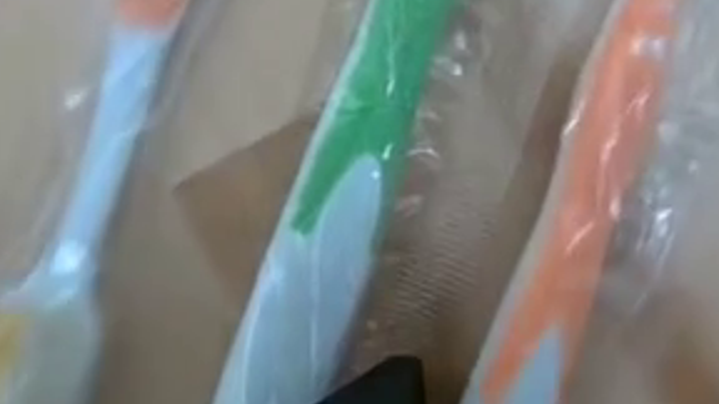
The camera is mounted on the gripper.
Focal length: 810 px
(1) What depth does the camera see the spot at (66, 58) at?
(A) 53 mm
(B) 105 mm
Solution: B
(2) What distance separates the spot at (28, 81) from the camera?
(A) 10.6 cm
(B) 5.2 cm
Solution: A
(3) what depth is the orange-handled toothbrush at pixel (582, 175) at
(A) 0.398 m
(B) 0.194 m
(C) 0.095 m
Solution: C
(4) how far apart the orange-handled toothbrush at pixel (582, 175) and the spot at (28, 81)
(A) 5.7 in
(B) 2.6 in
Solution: B
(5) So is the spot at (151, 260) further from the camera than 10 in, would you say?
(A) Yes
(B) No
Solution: B
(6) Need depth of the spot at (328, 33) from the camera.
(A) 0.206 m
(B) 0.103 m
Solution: B
